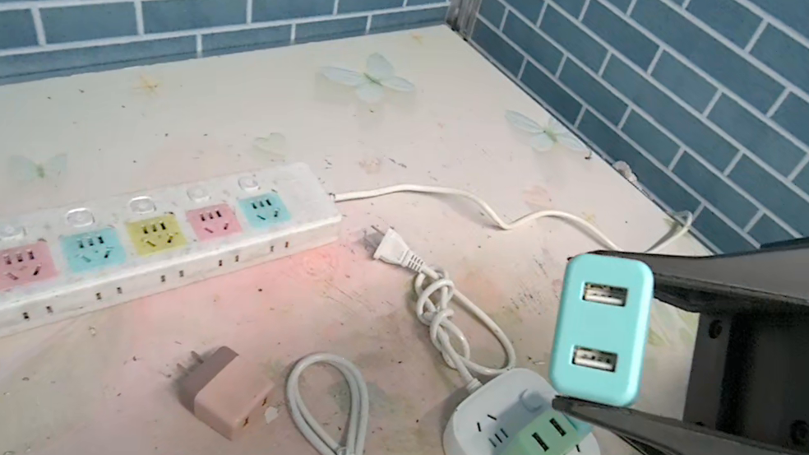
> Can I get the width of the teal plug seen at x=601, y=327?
2.7 centimeters
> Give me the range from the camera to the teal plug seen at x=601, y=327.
16.6 centimeters
